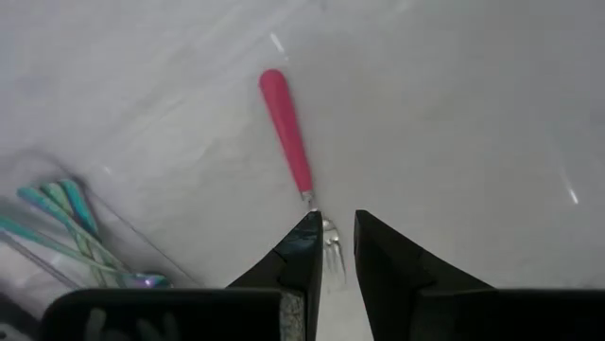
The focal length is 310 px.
fingertip-to-slim pink-handled metal fork at [274, 84] distance - 6 inches.
